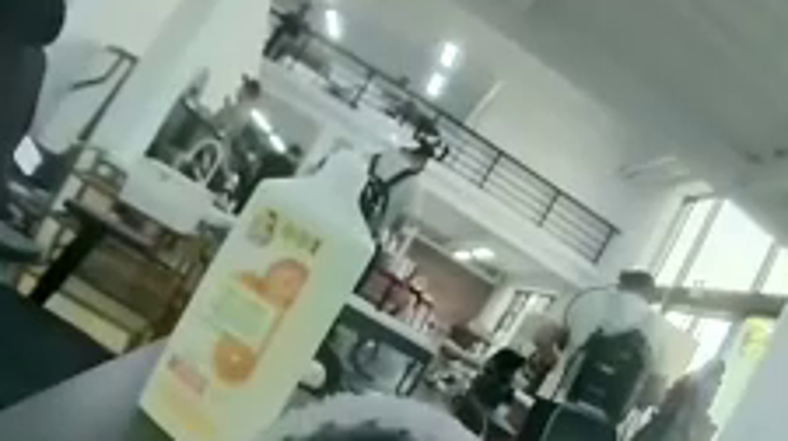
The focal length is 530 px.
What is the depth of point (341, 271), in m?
0.417
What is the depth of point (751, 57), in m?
2.465
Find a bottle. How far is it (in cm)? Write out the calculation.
Position in the image: (288, 267)
Opposite edges: (211, 268), (323, 333)
Apparent span = √((323 - 211)² + (333 - 268)²) = 129 px
Real span ≈ 10.5 cm
Distance from the camera = focal length × real span / apparent span = 530 × 10.5 / 129 = 43.1 cm
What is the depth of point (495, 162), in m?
5.403
